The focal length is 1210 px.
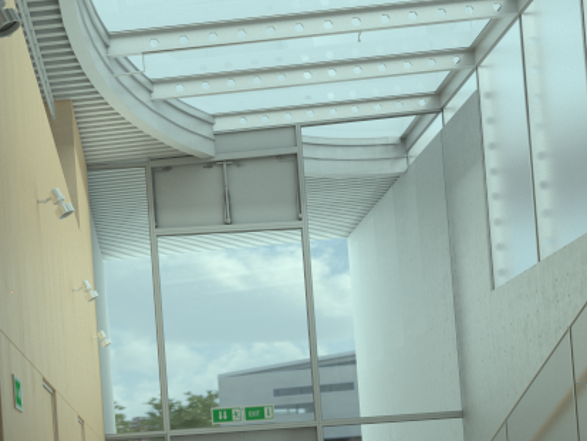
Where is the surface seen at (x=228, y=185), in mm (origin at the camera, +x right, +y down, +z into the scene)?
(-865, -417, 16222)

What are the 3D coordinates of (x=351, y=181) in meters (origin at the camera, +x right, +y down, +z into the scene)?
(0.76, -0.47, 16.37)

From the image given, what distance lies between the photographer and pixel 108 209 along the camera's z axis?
15914mm

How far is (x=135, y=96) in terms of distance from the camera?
45.6 ft

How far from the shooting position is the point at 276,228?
1608cm

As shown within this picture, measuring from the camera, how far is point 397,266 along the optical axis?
16.2m

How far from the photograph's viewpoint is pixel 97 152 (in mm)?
15427

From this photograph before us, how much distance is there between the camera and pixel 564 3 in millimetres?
12058

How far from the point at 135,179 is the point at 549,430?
9.27 meters

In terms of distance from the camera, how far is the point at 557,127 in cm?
1226

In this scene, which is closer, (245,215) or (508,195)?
(508,195)

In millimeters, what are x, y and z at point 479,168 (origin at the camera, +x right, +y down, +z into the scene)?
(2207, -567, 14865)

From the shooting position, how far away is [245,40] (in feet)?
42.6

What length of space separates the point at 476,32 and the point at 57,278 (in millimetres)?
7349

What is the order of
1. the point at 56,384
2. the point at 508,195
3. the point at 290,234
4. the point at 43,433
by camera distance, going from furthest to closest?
the point at 290,234 > the point at 508,195 > the point at 56,384 > the point at 43,433

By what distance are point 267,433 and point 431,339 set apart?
2.50 m

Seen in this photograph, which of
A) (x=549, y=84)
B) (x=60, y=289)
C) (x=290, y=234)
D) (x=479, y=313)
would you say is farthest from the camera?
(x=290, y=234)

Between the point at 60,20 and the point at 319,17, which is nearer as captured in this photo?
the point at 60,20

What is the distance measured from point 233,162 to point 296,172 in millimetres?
834

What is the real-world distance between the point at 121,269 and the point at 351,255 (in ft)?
9.91

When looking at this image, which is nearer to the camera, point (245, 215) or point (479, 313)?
point (479, 313)

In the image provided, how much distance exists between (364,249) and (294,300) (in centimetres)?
115

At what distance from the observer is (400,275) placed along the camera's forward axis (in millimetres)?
16156
